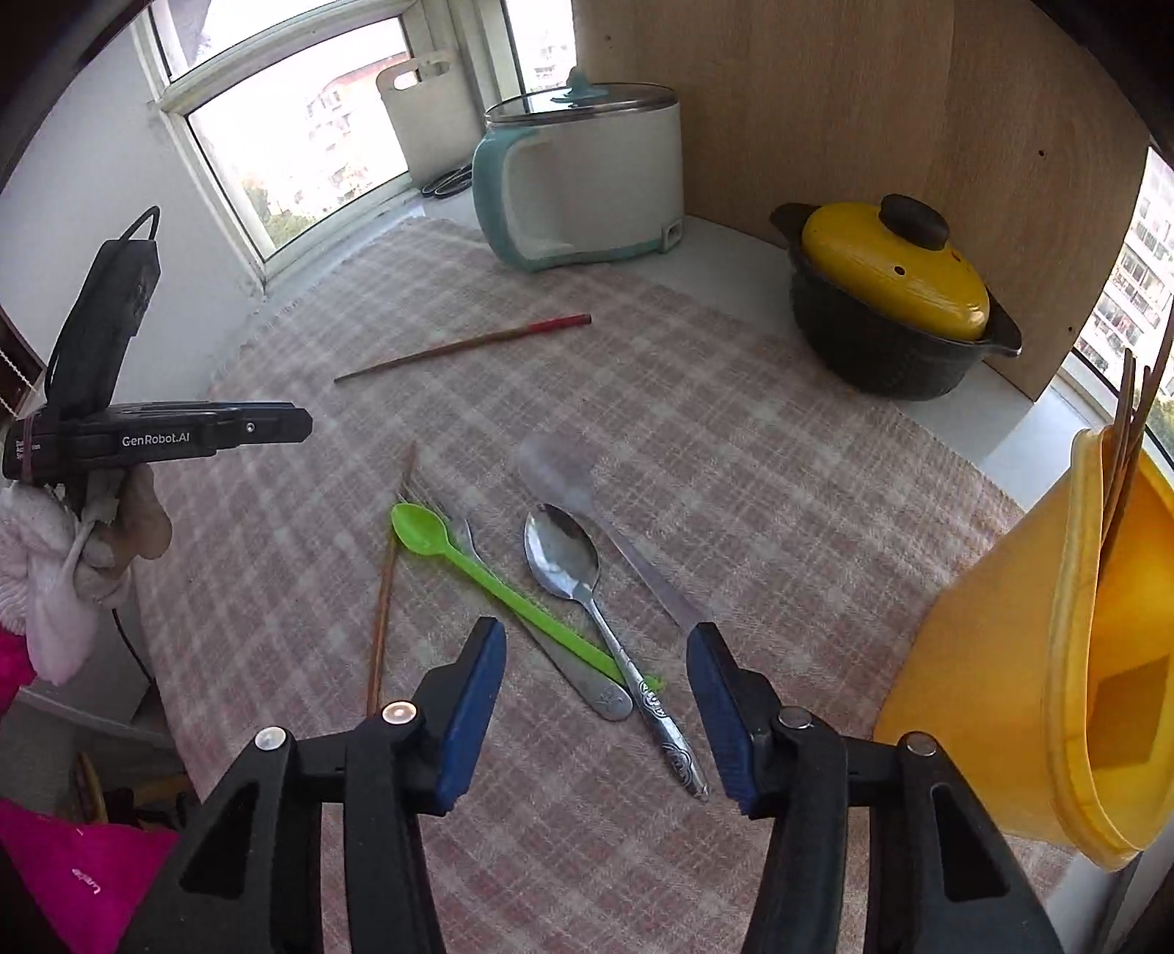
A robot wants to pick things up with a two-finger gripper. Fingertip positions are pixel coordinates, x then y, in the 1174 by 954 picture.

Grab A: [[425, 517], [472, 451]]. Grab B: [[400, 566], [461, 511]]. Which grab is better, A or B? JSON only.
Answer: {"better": "B", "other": "finger_hits_object"}

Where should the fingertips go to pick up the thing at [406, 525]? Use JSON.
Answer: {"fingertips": [[470, 603], [506, 550]]}

